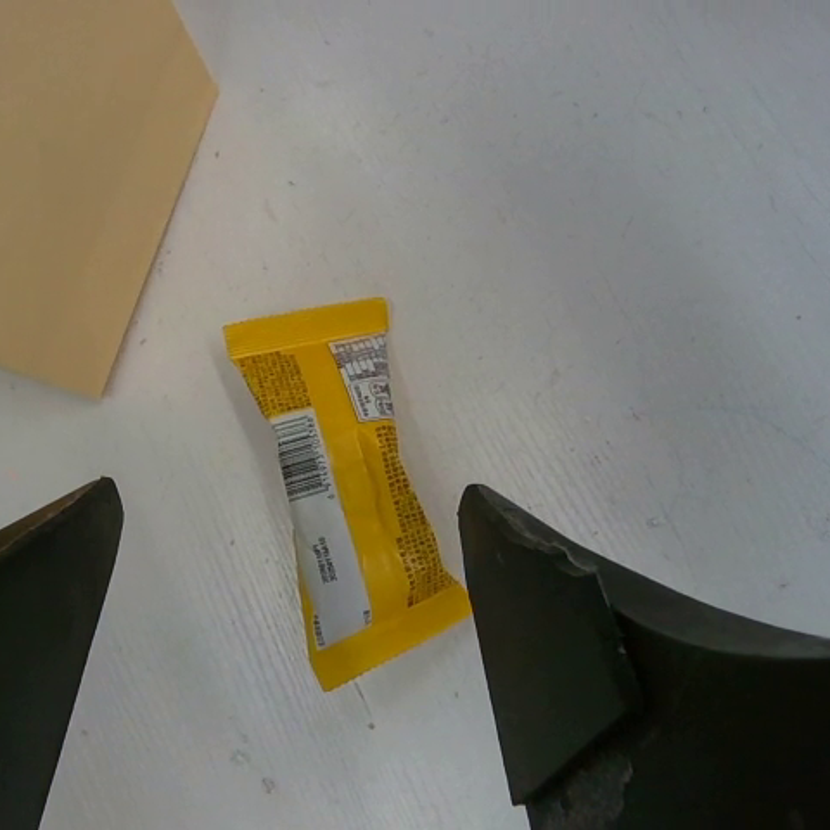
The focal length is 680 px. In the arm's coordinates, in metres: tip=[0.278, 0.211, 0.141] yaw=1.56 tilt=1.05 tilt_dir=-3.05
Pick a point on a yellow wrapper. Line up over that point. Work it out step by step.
Yellow wrapper: pixel (343, 493)
Spot straight below the gripper: (344, 511)
Error right in the image ~ -0.001 m
Error up in the image ~ 0.006 m
Image right, in the arm's axes = (cos(yaw), sin(yaw)) = (cos(1.56), sin(1.56)) = (0.011, 1.000)
Image up, in the arm's axes = (-sin(yaw), cos(yaw)) = (-1.000, 0.011)
Move = error right * image right + error up * image up = -0.001 * (0.011, 1.000) + 0.006 * (-1.000, 0.011) = (-0.006, -0.001) m
Goal = tip + move = (0.278, 0.211) + (-0.006, -0.001) = (0.272, 0.210) m
Length of the move = sqrt((-0.006)**2 + (-0.001)**2) = 0.006 m
Lined up already (within 0.02 m)? 0.006 < 0.02, so yes
